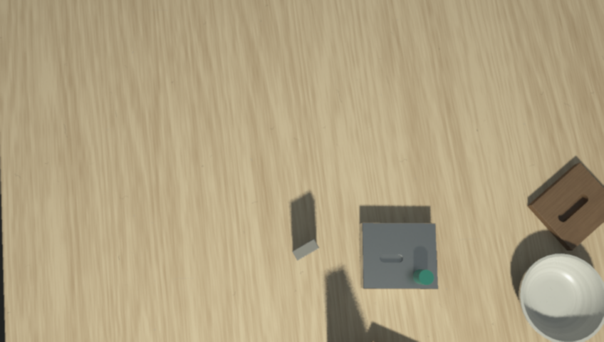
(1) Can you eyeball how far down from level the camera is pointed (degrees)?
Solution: 80°.
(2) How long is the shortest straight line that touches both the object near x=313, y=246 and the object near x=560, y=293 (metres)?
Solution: 0.227 metres.
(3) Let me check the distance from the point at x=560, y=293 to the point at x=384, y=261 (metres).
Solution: 0.208 metres.
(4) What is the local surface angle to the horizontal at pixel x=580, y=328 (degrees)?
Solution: 56°.
